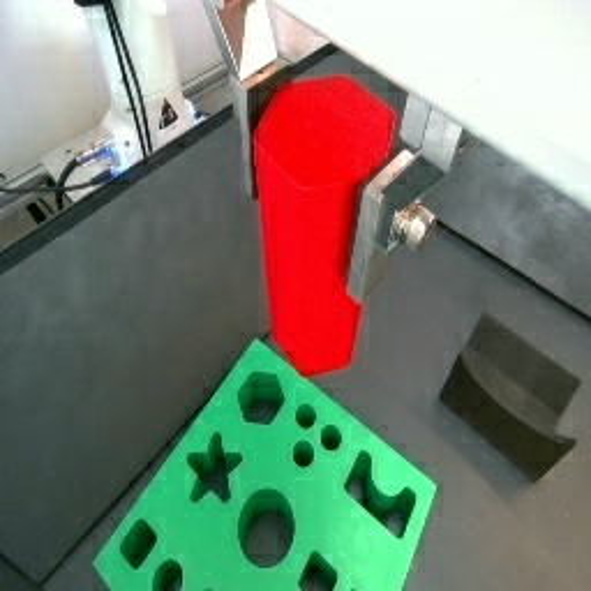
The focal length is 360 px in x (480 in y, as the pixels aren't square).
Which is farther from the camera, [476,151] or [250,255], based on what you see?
[476,151]

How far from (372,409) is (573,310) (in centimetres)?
33.0

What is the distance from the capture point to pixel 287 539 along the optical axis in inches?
14.65

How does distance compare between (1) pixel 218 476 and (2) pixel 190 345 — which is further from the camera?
(2) pixel 190 345

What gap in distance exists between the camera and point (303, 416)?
0.407m

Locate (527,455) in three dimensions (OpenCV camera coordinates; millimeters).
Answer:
(261, 129, 390)

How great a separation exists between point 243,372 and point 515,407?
332mm

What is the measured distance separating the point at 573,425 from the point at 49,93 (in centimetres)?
95.4

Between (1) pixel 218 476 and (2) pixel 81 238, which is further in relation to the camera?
(1) pixel 218 476

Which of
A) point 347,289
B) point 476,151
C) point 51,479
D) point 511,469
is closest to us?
point 347,289

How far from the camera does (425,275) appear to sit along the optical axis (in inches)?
21.93

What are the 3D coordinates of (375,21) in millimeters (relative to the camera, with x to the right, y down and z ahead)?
(19, -46, 80)

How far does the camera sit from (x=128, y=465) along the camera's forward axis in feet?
1.301

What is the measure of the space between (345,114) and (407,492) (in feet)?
1.014

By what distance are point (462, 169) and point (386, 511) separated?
43.2 centimetres

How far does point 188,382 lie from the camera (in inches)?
17.14

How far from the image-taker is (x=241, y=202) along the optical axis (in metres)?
0.480

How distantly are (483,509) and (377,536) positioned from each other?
142 millimetres

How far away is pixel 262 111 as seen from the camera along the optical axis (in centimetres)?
13.9

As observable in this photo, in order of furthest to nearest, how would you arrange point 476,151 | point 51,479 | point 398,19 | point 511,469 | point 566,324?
1. point 476,151
2. point 566,324
3. point 511,469
4. point 51,479
5. point 398,19

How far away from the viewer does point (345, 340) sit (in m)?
0.179

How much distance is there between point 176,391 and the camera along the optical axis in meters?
0.427

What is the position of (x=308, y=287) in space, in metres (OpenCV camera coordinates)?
(0.008, -0.003, 0.154)
